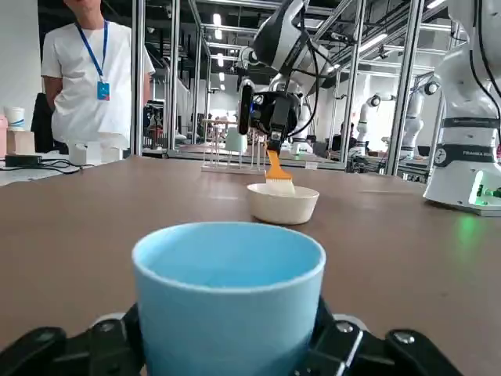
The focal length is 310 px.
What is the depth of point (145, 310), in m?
0.096
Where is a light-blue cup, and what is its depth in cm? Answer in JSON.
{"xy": [228, 291], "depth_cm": 8.4}
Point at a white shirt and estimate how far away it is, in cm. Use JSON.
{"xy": [84, 119], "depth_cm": 151.5}
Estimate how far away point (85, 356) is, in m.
0.088
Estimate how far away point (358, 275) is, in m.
0.308
